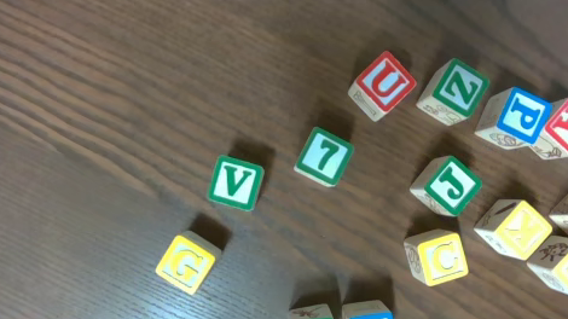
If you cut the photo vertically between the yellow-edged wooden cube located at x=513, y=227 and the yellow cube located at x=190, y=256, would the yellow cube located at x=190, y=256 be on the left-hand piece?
Yes
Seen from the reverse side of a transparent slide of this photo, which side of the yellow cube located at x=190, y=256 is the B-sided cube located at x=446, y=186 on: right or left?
Left
